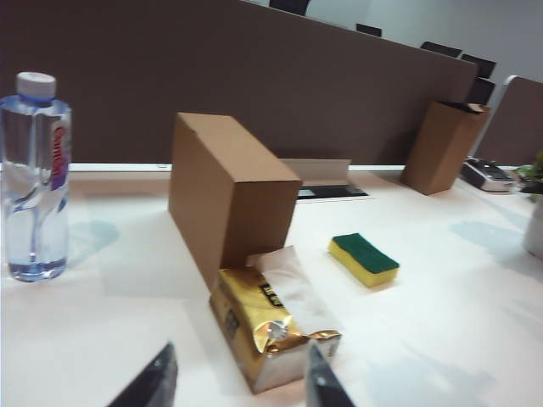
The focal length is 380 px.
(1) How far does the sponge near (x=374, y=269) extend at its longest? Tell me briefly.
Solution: The longest visible dimension of the sponge near (x=374, y=269) is 11.5 centimeters.
